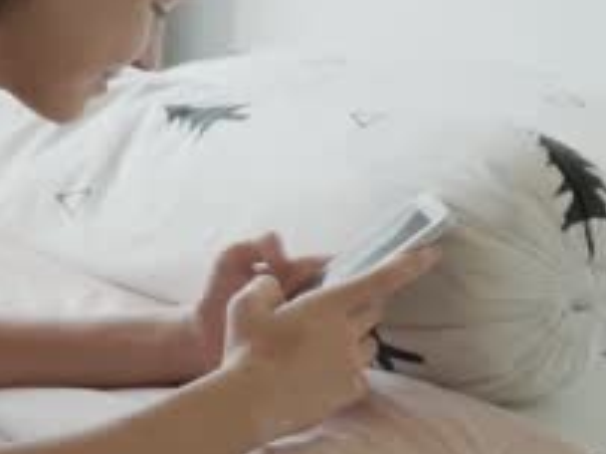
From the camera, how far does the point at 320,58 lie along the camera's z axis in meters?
2.09

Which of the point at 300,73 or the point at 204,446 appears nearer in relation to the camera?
the point at 204,446

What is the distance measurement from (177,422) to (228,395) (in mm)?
41

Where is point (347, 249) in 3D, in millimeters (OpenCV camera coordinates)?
(33, 16, 1598)

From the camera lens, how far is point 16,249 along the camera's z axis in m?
1.99

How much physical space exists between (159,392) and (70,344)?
0.08 m

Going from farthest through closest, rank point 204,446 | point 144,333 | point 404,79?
point 404,79 → point 144,333 → point 204,446

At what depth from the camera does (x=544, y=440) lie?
1.54 metres

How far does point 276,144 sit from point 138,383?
285mm

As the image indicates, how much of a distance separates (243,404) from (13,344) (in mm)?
313

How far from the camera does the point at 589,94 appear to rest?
2051 mm

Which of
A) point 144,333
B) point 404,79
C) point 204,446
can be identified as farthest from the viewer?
point 404,79

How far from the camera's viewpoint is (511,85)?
80.4 inches

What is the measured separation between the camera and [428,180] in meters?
1.65

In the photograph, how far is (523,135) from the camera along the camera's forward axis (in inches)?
66.5

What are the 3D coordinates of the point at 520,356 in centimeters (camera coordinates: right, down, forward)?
(16, 9, 159)

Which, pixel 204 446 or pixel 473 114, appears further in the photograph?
pixel 473 114

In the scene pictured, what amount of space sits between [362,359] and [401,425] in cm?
6

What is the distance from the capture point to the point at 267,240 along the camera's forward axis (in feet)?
5.27

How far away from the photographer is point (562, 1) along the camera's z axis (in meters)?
2.31

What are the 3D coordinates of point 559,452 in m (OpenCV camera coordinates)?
(0.18, 0.16, 1.53)

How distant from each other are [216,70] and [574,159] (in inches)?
20.6

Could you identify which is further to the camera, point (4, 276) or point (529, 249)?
point (4, 276)
